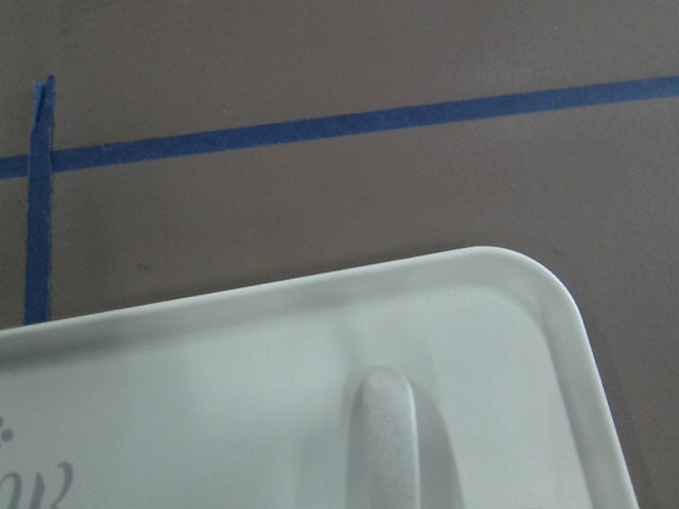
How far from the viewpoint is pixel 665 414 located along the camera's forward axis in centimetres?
17.8

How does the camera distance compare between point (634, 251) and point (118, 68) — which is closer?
point (634, 251)

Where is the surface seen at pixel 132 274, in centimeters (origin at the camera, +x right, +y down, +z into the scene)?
(-8.1, 0.6, 19.1)

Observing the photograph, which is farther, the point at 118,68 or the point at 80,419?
the point at 118,68

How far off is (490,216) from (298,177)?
79 mm

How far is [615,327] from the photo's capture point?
18.6cm

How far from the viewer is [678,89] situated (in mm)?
213

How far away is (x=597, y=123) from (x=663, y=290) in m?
0.07

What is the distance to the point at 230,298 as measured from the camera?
181mm

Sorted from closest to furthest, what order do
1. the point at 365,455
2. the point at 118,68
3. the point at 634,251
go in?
the point at 365,455 → the point at 634,251 → the point at 118,68

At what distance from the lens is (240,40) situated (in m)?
0.22

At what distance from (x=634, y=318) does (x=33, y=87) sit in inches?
10.41

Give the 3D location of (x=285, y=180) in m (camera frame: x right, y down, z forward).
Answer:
(-0.022, -0.031, 0.202)

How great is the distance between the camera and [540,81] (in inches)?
8.42

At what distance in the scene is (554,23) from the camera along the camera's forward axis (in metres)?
0.22

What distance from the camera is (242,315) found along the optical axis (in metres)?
0.18

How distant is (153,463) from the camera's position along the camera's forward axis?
171 millimetres

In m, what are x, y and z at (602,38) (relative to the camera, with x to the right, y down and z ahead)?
(0.117, -0.098, 0.219)

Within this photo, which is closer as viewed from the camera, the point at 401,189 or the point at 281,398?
the point at 281,398

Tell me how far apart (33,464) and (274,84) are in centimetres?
17.2

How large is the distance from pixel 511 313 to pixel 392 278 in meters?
0.05

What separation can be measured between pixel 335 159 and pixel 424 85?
5.2 cm

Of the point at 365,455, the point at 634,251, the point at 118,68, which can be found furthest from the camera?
the point at 118,68
